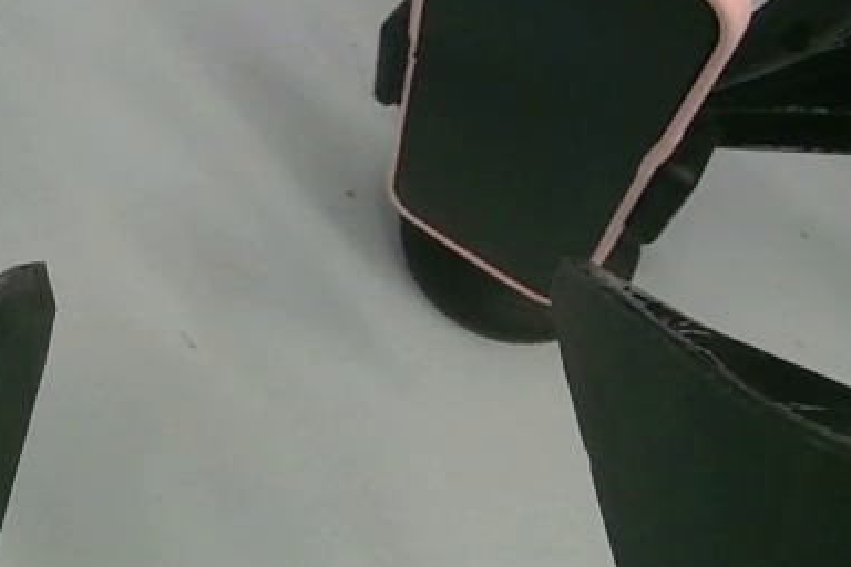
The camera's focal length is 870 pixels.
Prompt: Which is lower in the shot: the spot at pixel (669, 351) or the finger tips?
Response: the spot at pixel (669, 351)

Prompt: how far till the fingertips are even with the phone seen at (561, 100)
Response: 3.0 inches

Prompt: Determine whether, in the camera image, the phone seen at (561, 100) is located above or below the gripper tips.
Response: above

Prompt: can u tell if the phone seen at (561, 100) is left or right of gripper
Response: right

